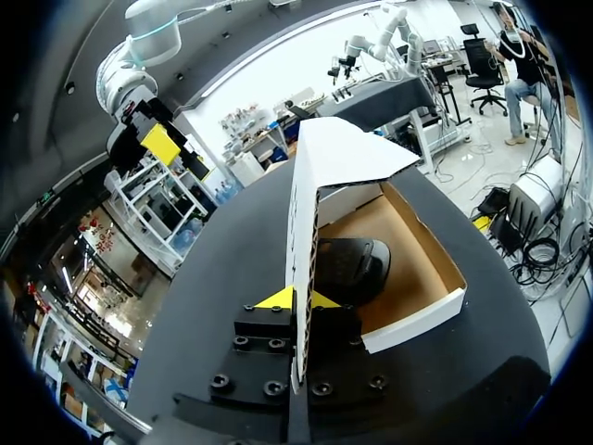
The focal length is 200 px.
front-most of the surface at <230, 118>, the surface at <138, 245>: surface at <138, 245>
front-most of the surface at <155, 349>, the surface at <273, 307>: surface at <273, 307>
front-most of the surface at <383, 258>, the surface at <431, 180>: surface at <383, 258>
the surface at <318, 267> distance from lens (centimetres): 20.9
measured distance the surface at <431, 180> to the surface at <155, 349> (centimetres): 175.0
